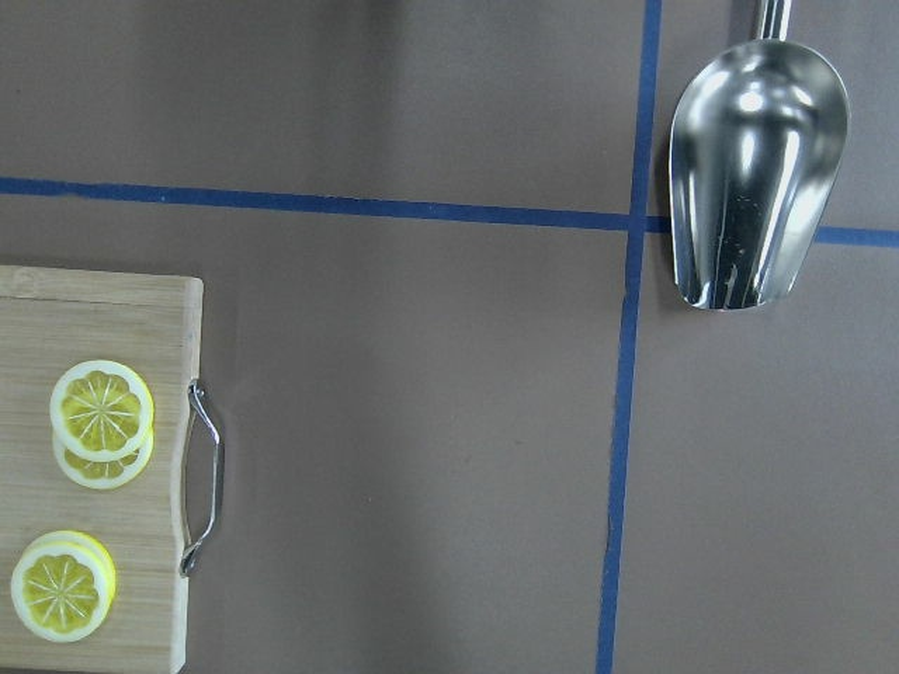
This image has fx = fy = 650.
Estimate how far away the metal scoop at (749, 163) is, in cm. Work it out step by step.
Real span ≈ 14.6 cm
Edge pixels: (708, 308), (785, 41)
Span in pixels = sqrt((785 - 708)^2 + (308 - 41)^2) = 278 px
Depth = focal length * real span / span in pixels = 650 * 14.6 / 278 = 34.1 cm
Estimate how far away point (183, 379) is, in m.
0.38
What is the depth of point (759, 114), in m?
0.35
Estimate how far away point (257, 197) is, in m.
0.39
